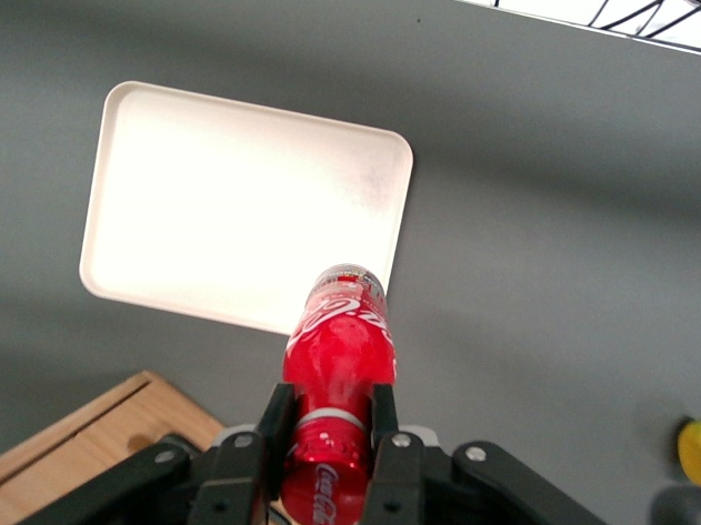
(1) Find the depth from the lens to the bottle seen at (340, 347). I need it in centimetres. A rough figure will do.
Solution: ~17 cm
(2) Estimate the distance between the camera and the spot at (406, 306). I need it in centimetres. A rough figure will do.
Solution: ~54 cm
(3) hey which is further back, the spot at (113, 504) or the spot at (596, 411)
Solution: the spot at (596, 411)
